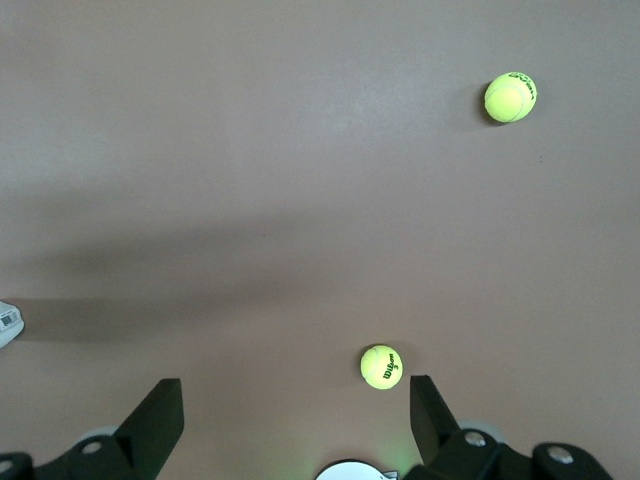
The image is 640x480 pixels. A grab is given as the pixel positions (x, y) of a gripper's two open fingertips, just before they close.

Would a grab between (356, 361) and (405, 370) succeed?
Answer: Yes

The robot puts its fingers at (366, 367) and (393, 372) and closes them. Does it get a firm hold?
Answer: No

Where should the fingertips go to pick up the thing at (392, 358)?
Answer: [[355, 372], [406, 357]]

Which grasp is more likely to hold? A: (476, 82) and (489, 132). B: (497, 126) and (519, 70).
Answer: B

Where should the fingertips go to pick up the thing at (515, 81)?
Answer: [[502, 68], [512, 128]]

